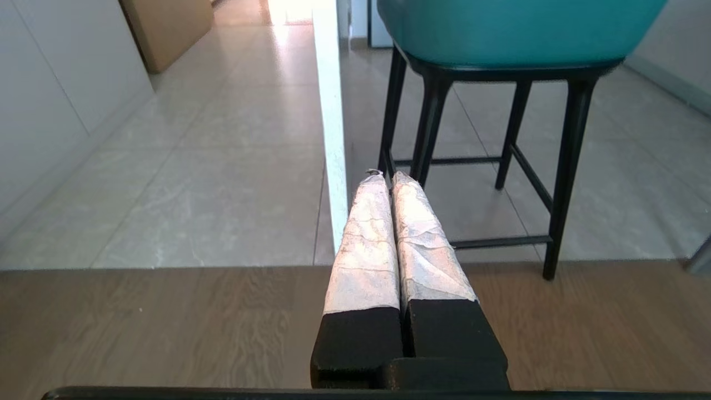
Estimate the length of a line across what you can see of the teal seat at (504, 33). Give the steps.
Physical size: about 38.3 cm
Edge pixels: (390, 33), (644, 33)
Apparent size = 644 - 390 = 254 px
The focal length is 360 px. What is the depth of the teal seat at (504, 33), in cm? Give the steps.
Depth = focal length * physical size / apparent size = 360 * 38.3 / 254 = 54.3 cm
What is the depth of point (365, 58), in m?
2.175
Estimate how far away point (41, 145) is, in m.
1.206
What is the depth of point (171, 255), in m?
1.008
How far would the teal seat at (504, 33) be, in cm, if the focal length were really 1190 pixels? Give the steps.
Depth = focal length * physical size / apparent size = 1190 * 38.3 / 254 = 179.4 cm
